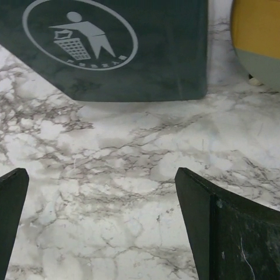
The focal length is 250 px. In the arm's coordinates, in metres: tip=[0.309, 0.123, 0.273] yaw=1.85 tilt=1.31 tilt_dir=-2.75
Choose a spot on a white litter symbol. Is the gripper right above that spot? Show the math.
White litter symbol: at (91, 29)
Going straight down, the gripper lands at: (173, 219)
Offset right in the picture ≈ -0.031 m
Offset up in the picture ≈ 0.174 m
Picture right, in the arm's axes = (cos(yaw), sin(yaw)) = (cos(1.85), sin(1.85)) = (-0.276, 0.961)
Picture up, in the arm's axes = (-sin(yaw), cos(yaw)) = (-0.961, -0.276)
Move = offset right * picture right + offset up * picture up = -0.031 * (-0.276, 0.961) + 0.174 * (-0.961, -0.276) = (-0.159, -0.078) m
Target = tip + move = (0.309, 0.123) + (-0.159, -0.078) = (0.150, 0.045) m
Distance to move = sqrt((-0.159)^2 + (-0.078)^2) = 0.177 m
Lined up (within 0.02 m)? 0.177 >= 0.02, so no
